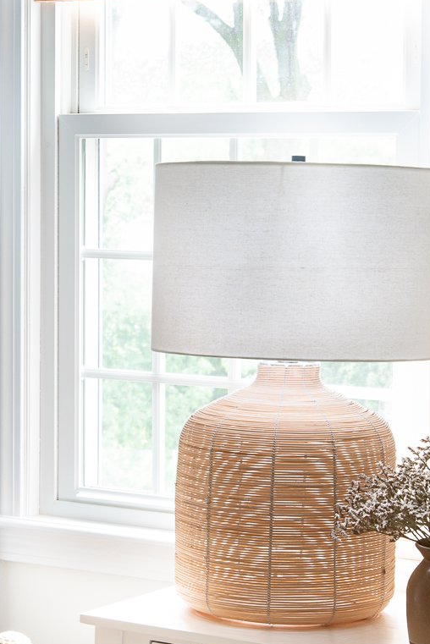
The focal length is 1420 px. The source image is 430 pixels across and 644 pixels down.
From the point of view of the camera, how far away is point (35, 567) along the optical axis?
3.17 meters

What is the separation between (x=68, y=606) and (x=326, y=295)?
117 centimetres

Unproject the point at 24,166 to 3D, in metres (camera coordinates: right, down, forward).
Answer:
(-0.42, -0.34, 3.11)

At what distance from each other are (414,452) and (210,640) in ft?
1.50

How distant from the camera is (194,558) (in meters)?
2.47

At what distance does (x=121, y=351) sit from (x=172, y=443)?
23cm

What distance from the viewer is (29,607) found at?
3.18 meters

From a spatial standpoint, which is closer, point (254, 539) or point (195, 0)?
point (254, 539)

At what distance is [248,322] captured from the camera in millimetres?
2342

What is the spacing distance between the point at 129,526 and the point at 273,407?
763mm

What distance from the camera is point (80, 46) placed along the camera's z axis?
312cm

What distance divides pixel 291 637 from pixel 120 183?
46.2 inches

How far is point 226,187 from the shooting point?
92.2 inches

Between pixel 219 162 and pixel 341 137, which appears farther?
pixel 341 137

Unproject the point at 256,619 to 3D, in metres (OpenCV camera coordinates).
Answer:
(0.07, 0.50, 2.40)

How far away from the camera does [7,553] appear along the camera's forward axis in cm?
317

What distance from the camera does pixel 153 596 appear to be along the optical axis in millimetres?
2610

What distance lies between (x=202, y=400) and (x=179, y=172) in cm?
79

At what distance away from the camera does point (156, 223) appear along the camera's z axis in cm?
245

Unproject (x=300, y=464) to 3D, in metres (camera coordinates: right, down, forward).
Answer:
(0.14, 0.23, 2.36)

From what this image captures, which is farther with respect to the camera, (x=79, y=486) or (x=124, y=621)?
(x=79, y=486)
